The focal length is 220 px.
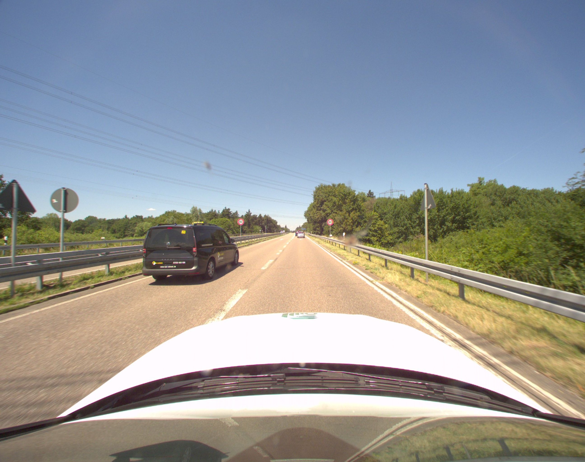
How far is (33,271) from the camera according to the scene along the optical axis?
213 inches

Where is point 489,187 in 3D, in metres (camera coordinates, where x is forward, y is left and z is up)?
(73.95, -65.29, 14.15)

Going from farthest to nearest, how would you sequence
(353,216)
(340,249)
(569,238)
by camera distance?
1. (353,216)
2. (340,249)
3. (569,238)

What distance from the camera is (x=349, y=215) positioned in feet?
140

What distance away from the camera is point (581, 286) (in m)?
4.47

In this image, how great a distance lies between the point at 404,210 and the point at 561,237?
186 ft

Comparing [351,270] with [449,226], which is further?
[449,226]

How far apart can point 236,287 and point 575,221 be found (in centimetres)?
829

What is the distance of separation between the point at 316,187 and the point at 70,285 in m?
56.2

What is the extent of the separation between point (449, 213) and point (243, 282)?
61395 millimetres

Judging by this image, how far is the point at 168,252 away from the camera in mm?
4900

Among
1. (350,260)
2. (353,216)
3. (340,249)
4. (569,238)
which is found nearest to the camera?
(569,238)

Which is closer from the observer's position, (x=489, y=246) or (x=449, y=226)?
(x=489, y=246)

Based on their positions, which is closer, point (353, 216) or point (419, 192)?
point (353, 216)

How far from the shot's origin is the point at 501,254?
236 inches

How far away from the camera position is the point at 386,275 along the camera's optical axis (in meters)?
6.96

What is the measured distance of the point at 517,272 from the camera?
16.9ft

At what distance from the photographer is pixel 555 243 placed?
5.53 meters

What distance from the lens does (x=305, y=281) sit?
21.7 feet

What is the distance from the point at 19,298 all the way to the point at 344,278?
8160 millimetres

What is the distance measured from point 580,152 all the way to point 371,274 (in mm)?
6551

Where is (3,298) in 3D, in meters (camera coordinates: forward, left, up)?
(5.00, 6.70, -1.55)

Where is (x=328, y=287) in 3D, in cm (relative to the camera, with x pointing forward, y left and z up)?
(597, -86, -154)
